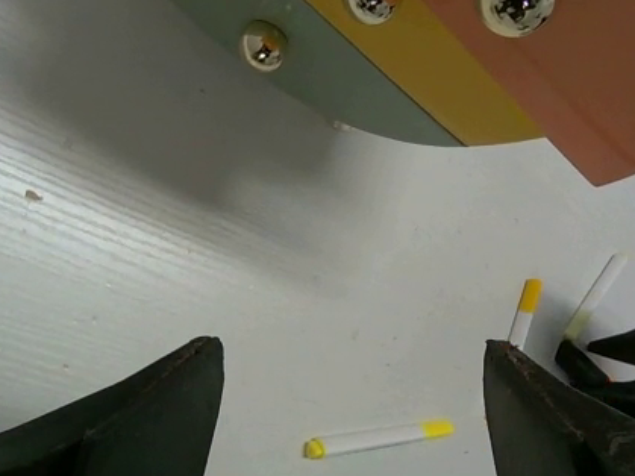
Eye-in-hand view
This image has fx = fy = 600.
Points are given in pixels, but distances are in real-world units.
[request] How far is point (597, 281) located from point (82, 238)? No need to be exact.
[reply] 0.46 metres
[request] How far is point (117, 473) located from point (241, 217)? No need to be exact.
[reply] 0.25 metres
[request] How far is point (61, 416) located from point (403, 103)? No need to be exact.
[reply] 0.23 metres
